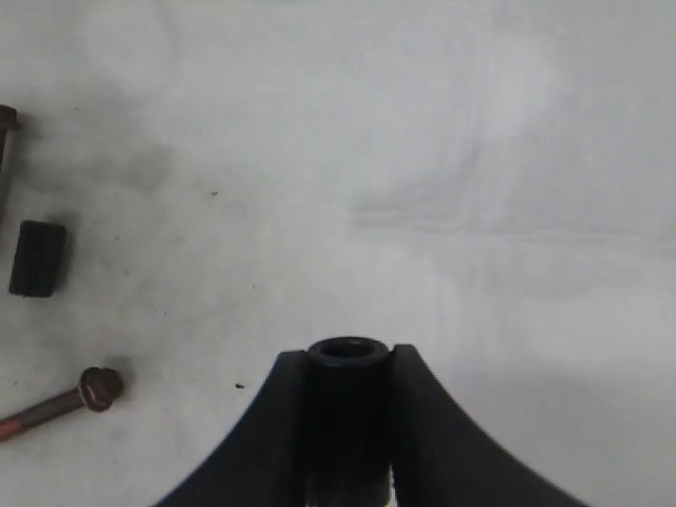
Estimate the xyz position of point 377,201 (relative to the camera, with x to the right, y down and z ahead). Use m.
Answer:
(0.015, -0.013, 0.232)

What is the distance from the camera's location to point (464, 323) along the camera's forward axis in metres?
0.226

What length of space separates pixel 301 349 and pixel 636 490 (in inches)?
6.03

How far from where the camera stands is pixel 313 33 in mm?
237

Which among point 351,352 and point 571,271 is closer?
point 351,352

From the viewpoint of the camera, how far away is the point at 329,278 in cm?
23.2

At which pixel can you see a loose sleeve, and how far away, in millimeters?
(36, 257), 232 millimeters

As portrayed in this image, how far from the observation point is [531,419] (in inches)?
8.73

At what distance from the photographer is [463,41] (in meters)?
0.232

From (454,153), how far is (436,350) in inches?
3.44

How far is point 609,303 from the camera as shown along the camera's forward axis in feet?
0.728

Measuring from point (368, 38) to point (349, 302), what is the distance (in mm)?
120

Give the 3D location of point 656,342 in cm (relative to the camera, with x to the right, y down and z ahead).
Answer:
(13.3, 4.8, 22.0)

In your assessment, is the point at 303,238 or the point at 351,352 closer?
the point at 351,352

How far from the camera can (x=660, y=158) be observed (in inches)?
8.80

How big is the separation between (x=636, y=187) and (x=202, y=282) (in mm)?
196

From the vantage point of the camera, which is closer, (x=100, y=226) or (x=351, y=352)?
(x=351, y=352)

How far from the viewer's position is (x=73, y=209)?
24.1 centimetres
